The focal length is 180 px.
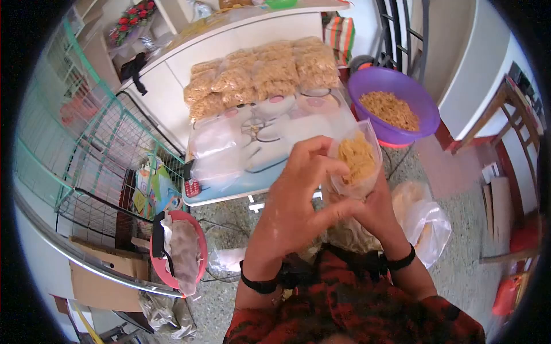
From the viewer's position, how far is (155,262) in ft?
1.682

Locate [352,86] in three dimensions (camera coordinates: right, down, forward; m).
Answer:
(0.243, -0.298, 0.530)

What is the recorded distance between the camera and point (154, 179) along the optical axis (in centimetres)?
114.5

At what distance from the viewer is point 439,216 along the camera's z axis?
0.443 metres

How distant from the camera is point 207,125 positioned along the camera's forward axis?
1.721 ft

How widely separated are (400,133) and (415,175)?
0.666 m

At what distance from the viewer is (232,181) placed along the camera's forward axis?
0.481 meters

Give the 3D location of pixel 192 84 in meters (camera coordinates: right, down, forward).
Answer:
(-0.336, -0.330, 0.540)

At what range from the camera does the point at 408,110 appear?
56.0cm

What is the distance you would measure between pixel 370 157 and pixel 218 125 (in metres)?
0.465

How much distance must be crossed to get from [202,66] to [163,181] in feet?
2.838

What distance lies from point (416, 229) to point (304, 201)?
1.741ft

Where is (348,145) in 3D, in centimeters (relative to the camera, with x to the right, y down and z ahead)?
(8.7, -3.5, 22.2)

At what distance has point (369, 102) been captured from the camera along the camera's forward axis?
623 millimetres

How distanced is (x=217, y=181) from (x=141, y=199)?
4.593ft

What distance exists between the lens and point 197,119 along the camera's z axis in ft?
2.073

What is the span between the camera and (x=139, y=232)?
850mm
